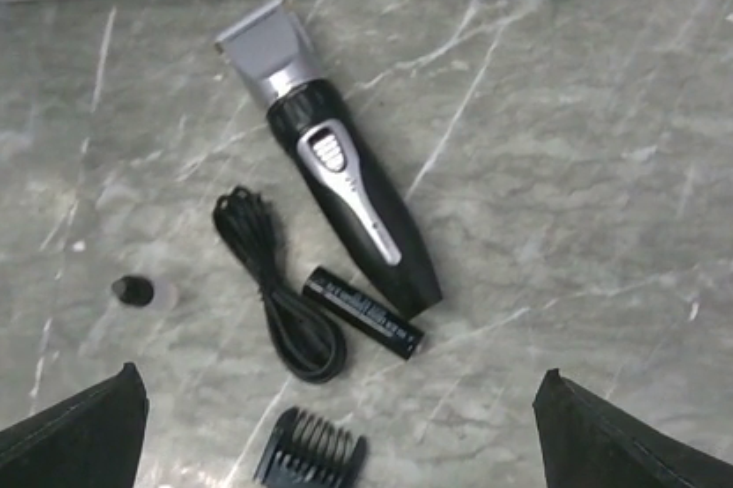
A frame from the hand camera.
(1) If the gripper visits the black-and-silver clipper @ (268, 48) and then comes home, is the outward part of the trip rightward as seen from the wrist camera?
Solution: no
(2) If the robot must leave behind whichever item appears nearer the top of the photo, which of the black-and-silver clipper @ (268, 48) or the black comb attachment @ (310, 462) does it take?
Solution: the black comb attachment
